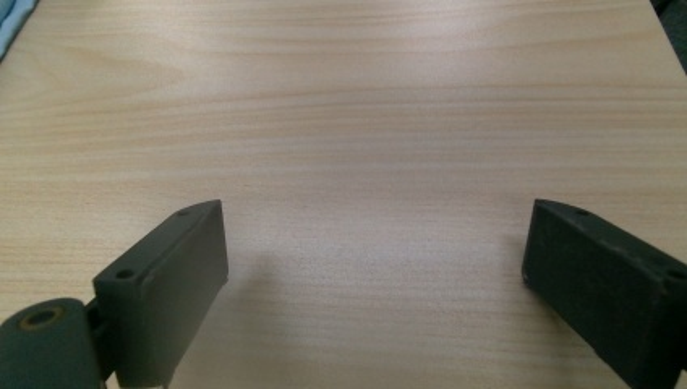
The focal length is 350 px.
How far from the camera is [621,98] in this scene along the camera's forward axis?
0.407 feet

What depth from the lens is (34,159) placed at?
137 millimetres

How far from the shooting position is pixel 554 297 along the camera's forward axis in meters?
0.077

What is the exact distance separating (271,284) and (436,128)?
7.7 centimetres

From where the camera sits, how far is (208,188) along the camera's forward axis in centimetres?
12.4

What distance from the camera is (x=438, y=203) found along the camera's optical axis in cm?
11.3

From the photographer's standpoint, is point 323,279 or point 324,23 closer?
point 323,279

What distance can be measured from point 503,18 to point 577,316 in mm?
126

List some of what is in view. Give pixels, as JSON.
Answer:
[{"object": "blue cloth", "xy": [8, 20]}]

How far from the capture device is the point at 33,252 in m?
0.118

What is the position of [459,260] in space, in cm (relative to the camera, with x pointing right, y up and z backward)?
(3.5, -2.0, -10.5)

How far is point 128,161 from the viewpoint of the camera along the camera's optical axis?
0.432ft

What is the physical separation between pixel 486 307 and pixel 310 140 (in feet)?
0.260

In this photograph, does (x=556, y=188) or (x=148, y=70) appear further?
(x=148, y=70)

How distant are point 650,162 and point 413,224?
79 millimetres

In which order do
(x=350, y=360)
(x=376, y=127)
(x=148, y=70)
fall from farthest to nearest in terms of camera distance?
(x=148, y=70), (x=376, y=127), (x=350, y=360)

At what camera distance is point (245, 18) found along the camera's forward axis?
16.3 centimetres

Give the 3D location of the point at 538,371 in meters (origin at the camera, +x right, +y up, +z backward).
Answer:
(0.050, -0.046, -0.090)
